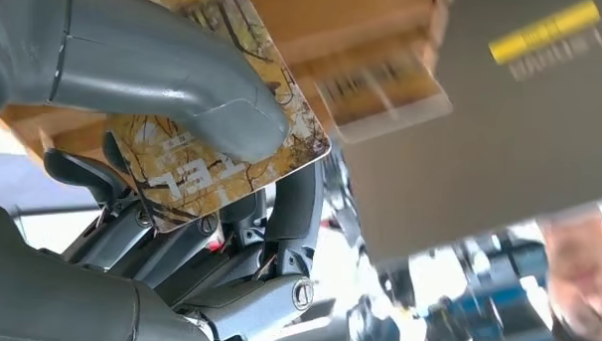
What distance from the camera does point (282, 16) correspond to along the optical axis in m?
0.236

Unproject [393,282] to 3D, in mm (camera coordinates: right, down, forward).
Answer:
(519, 634, 2502)

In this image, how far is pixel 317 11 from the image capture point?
23.5 centimetres

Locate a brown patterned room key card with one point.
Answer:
(191,153)

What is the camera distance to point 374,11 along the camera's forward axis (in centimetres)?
23.2

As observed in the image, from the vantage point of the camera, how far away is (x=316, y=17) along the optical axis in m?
0.234

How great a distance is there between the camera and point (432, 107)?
9.32 inches

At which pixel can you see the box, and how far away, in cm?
(319, 5), 23.6 cm

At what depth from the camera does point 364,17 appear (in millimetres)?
232

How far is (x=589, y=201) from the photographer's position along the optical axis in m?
0.299

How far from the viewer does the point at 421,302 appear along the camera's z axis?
2.436 m
